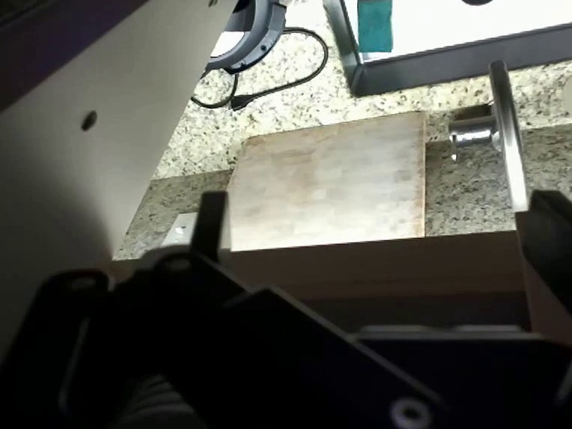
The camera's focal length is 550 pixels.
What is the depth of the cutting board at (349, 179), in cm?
104.7
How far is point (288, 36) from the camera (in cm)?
103.2
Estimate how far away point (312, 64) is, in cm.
105.3
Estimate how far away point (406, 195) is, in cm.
89.3
